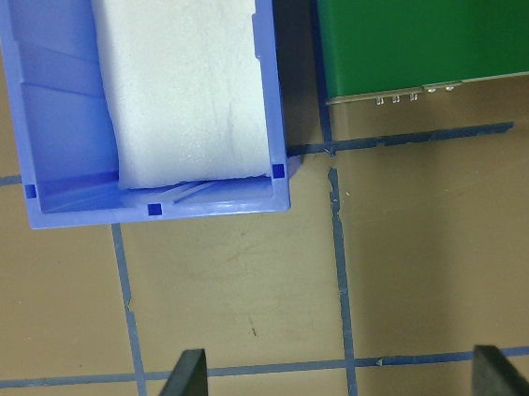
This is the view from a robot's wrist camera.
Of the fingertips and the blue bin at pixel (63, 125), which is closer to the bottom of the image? the fingertips
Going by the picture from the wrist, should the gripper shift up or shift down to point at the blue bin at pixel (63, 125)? up
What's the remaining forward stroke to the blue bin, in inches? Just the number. 8.3
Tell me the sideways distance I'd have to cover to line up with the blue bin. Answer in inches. 8.4 to the left
